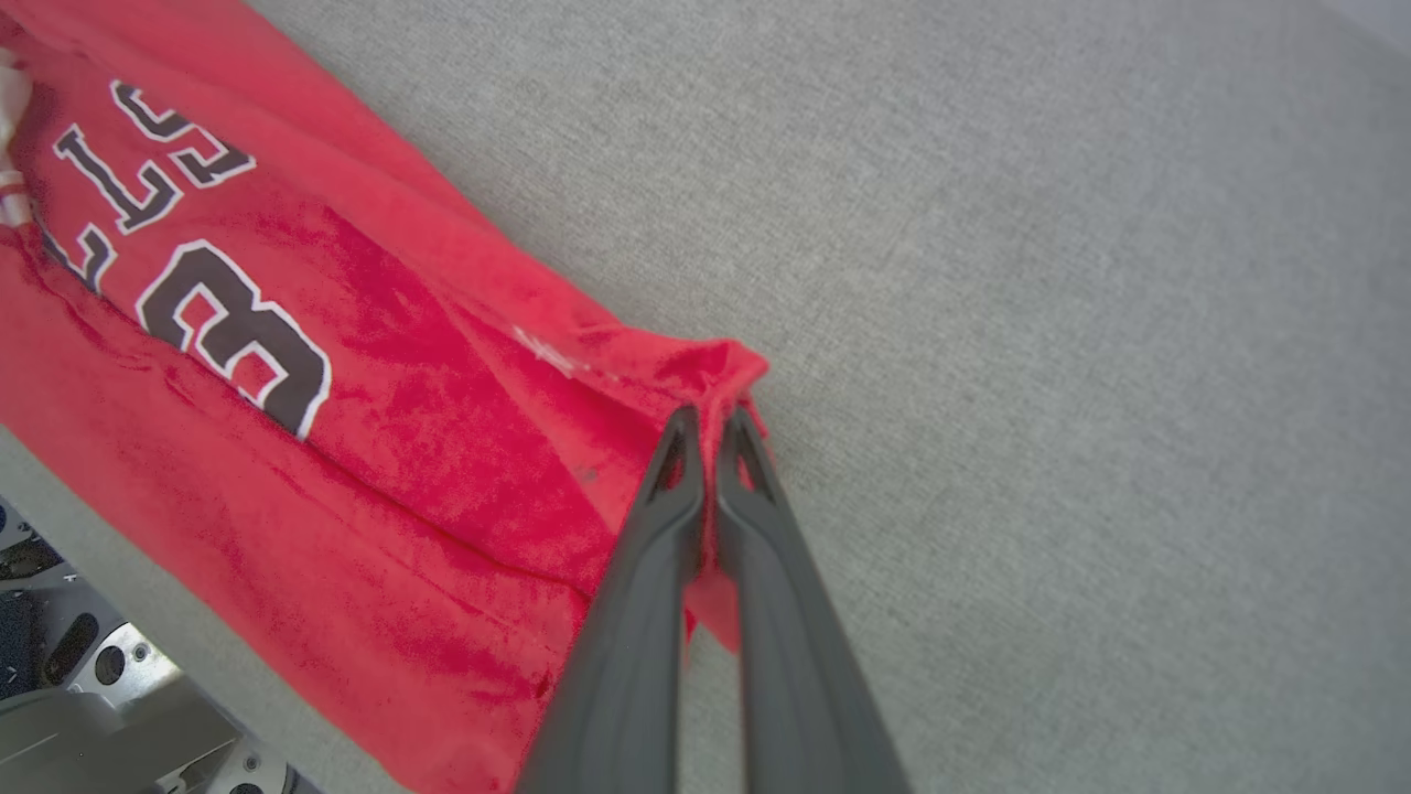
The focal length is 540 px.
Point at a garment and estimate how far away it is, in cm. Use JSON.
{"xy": [384, 511], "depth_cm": 16.6}
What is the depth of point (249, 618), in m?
0.16
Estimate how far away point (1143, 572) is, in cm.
16.4
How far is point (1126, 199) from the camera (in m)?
0.18
